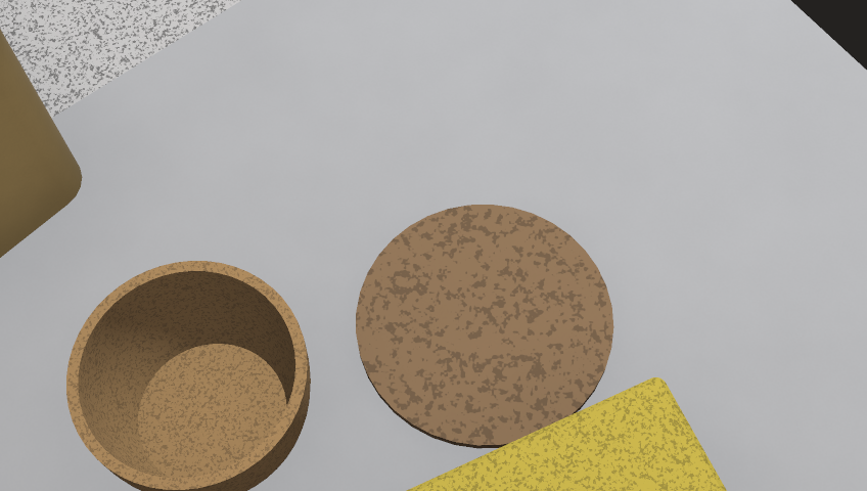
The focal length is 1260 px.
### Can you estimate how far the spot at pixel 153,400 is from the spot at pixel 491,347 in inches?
Roughly 5 inches

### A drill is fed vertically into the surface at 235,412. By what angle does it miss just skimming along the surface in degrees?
Roughly 90°

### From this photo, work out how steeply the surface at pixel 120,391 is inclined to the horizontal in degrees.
Roughly 74°

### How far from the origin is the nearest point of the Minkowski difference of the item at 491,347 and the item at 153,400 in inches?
Roughly 1 inch

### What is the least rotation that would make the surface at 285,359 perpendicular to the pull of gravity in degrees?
Roughly 75°

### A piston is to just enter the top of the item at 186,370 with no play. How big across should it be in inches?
Roughly 3 inches

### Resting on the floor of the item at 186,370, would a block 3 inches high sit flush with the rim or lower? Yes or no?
No

